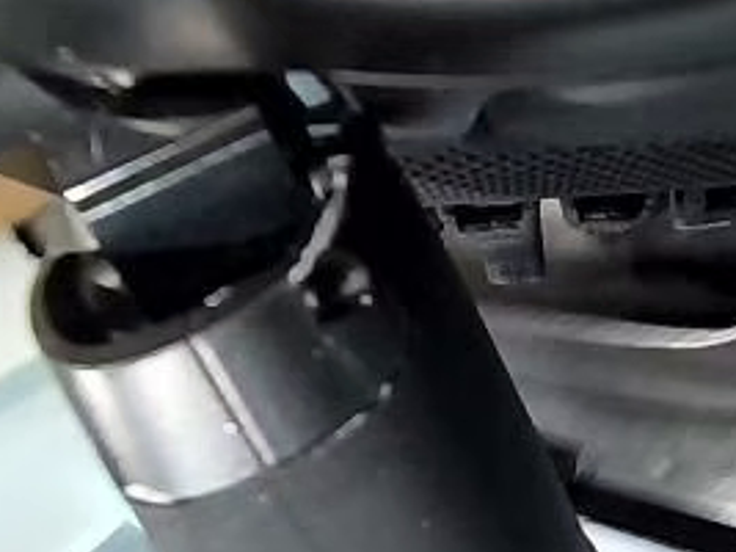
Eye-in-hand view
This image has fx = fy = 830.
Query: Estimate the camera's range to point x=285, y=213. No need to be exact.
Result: 3 inches.
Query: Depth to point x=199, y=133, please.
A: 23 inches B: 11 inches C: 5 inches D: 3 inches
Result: D
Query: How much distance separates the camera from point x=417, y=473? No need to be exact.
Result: 3 inches.
